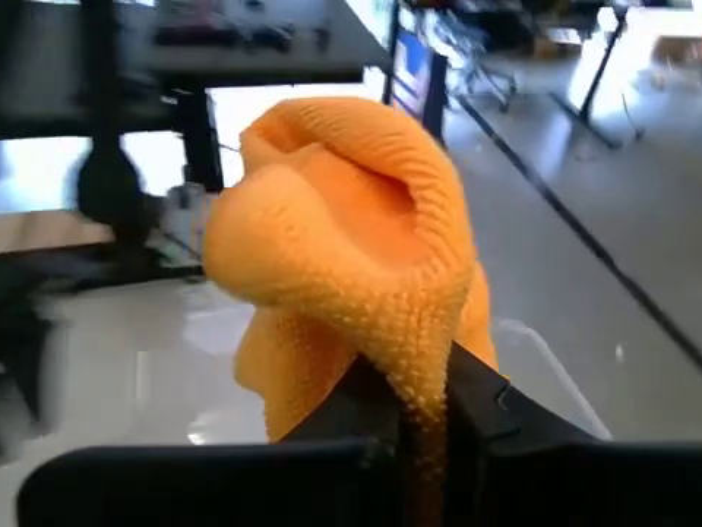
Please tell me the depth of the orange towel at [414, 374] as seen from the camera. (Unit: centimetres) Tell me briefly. The orange towel at [414, 374] is at a depth of 7.7 centimetres.
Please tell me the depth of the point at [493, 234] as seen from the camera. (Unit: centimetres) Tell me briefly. The point at [493, 234] is at a depth of 230.0 centimetres.
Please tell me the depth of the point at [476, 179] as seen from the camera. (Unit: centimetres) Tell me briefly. The point at [476, 179] is at a depth of 264.6 centimetres.
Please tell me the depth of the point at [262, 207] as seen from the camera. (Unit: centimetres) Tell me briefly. The point at [262, 207] is at a depth of 8.7 centimetres.
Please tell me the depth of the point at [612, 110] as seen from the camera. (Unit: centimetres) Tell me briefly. The point at [612, 110] is at a depth of 327.0 centimetres.
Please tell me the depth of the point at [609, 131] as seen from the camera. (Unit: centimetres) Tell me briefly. The point at [609, 131] is at a depth of 303.8 centimetres.
